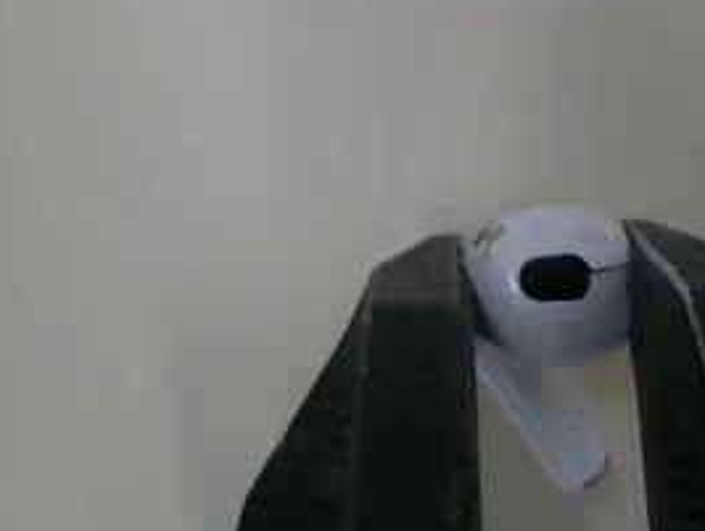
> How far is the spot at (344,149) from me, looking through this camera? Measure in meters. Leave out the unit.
0.112
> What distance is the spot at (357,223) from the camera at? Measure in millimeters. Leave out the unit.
113
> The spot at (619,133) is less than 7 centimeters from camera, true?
No
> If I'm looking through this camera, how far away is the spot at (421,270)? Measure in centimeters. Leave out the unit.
8.6
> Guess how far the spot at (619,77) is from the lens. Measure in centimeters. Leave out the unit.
10.7
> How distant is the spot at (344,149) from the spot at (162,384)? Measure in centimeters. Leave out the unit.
3.4
